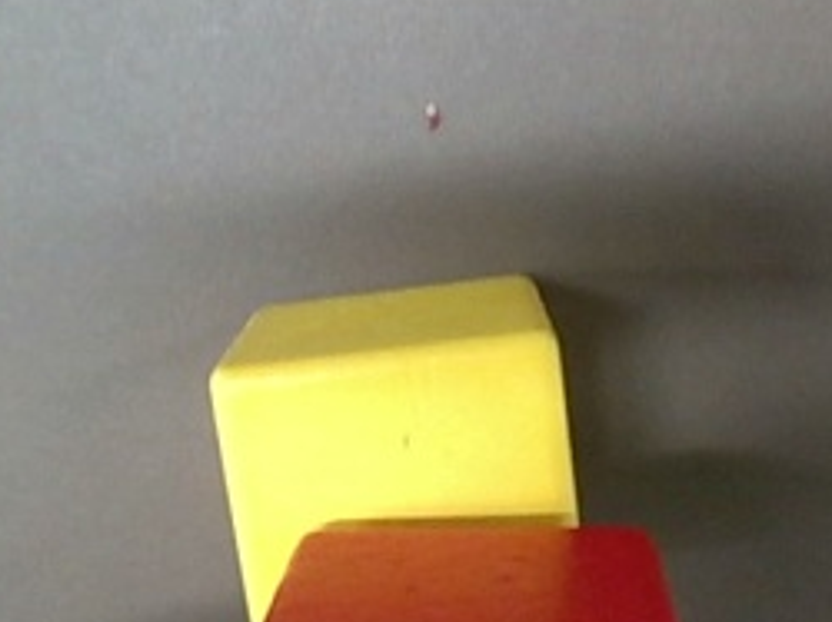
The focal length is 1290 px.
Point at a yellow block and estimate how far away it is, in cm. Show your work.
Location: (374, 407)
Edges: (224, 474), (562, 417)
Apparent size = √((562 − 224)² + (474 − 417)²) = 343 px
Physical size ≈ 5.1 cm
Depth = focal length × physical size / apparent size = 1290 × 5.1 / 343 = 19.2 cm
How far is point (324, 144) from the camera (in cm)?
22.5
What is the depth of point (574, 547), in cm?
18.1
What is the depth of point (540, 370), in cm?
19.3
